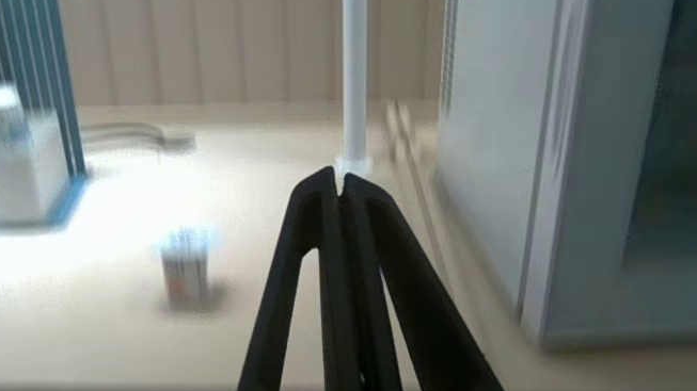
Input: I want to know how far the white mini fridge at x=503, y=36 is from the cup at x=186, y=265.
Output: 36.7cm
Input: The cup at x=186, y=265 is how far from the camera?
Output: 66.4cm
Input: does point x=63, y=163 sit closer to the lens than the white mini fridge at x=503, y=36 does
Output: no
